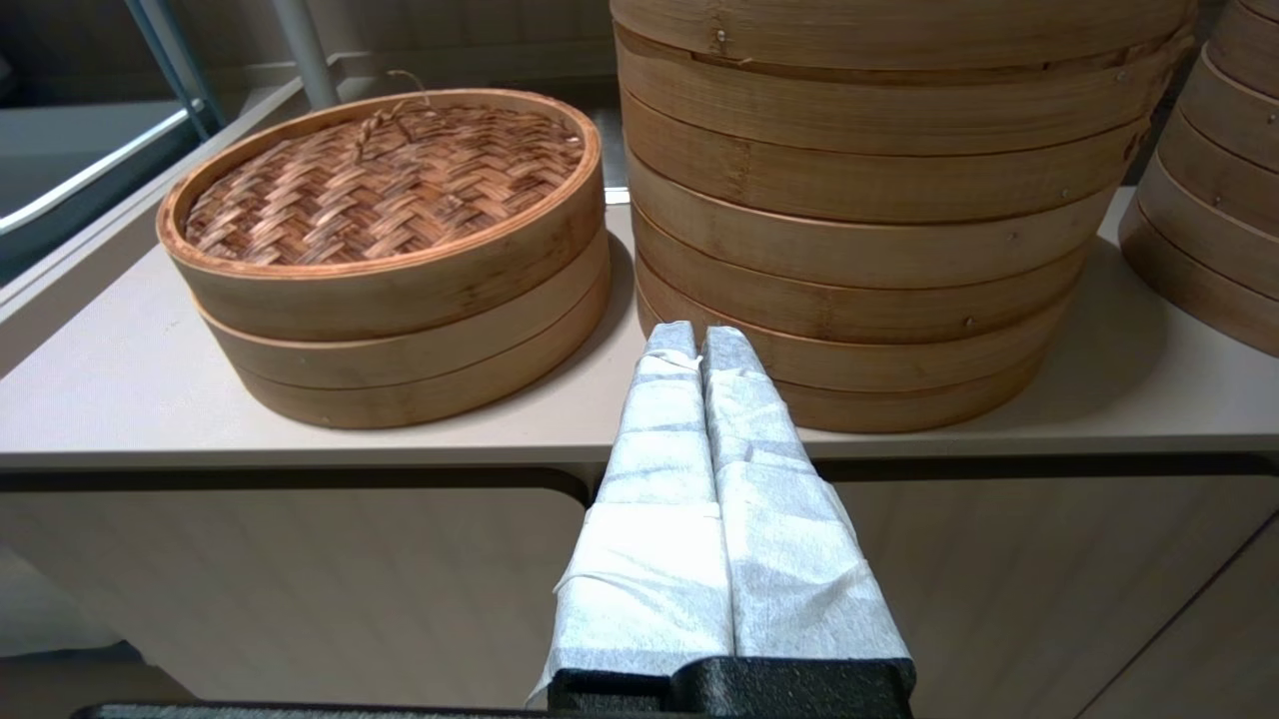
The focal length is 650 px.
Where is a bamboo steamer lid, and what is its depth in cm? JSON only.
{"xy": [406, 206], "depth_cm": 37.8}
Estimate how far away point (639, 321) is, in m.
0.429
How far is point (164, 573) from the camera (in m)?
0.471
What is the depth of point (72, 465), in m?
0.395
